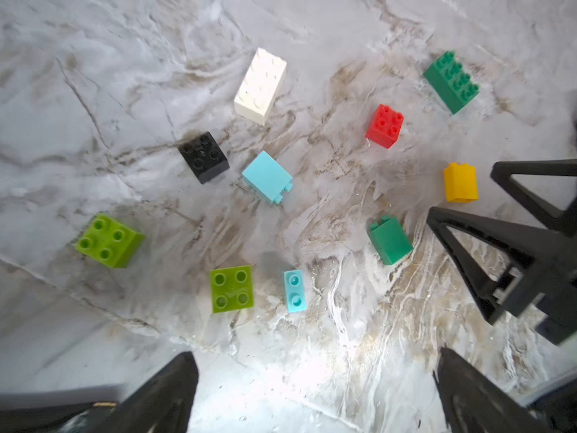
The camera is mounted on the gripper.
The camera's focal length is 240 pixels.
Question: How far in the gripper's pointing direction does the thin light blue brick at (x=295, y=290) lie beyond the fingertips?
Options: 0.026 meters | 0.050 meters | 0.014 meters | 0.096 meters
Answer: 0.096 meters

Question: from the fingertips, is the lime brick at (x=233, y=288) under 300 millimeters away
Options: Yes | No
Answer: Yes

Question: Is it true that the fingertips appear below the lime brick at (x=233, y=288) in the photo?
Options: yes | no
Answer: yes

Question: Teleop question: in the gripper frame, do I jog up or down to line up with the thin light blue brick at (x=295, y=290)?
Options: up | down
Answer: down

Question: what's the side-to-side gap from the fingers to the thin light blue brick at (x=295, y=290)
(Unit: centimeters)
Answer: Left by 1.7 centimeters.

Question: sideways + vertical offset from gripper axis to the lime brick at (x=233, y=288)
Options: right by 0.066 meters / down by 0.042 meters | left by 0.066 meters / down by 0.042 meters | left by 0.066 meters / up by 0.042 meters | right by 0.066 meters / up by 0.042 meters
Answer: left by 0.066 meters / down by 0.042 meters

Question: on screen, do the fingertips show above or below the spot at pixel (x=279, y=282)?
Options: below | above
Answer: below

